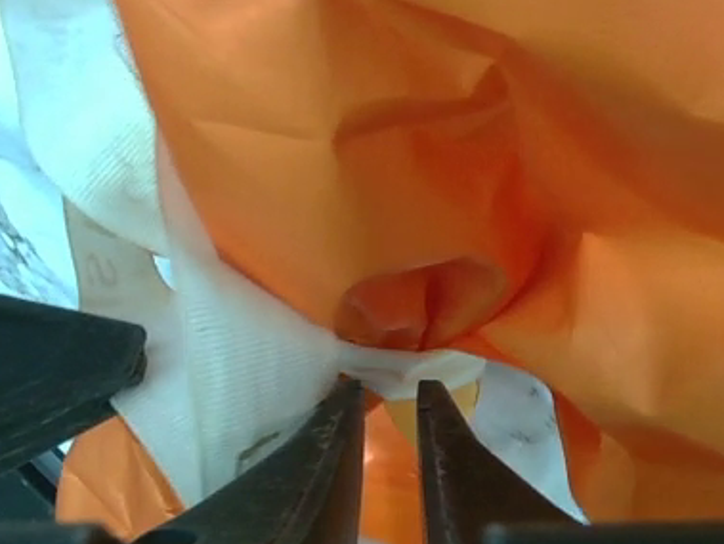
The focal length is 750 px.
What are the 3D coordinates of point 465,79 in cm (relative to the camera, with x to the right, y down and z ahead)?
(1.3, -2.4, 9.2)

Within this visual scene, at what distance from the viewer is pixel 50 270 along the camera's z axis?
11.29 inches

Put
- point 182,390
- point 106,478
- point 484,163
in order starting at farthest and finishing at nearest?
point 106,478 → point 182,390 → point 484,163

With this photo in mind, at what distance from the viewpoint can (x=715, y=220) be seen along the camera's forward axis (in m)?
0.100

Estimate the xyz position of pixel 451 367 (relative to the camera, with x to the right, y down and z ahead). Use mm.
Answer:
(19, 20, 159)

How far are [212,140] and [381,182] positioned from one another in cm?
2.2

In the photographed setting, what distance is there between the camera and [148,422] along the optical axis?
131mm

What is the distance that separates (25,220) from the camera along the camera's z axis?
0.284m

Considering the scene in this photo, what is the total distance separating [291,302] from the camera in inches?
4.81

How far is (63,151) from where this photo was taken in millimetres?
138

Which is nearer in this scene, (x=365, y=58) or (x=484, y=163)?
(x=365, y=58)

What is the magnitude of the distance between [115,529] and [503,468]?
0.395 ft

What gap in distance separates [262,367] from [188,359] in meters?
0.012

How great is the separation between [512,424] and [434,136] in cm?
13.2

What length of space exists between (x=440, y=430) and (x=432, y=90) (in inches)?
1.95

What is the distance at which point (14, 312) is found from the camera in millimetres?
131

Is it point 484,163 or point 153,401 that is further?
point 153,401

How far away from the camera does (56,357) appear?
126mm

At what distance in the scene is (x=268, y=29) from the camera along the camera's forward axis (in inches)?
3.31

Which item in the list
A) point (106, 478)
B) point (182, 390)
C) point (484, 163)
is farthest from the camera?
point (106, 478)

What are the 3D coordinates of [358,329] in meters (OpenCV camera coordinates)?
(-0.001, 0.010, 0.129)

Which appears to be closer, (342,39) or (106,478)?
(342,39)

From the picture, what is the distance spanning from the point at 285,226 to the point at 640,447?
72 mm
